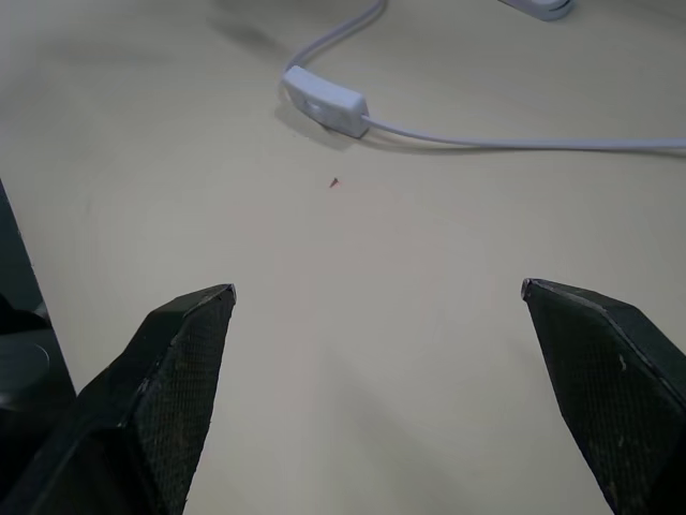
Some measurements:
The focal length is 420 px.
Figure out the depth difference between the point at x=222, y=311 and the closer point at x=157, y=485
(Unit: mm) No need to be exact.
=> 31
distance from camera to the point at x=488, y=164? (Unit: mm) No need to be exact.
=> 244
How far is the point at x=327, y=71 from me, looking through this camera? (Unit: mm) No need to be exact.
=> 311
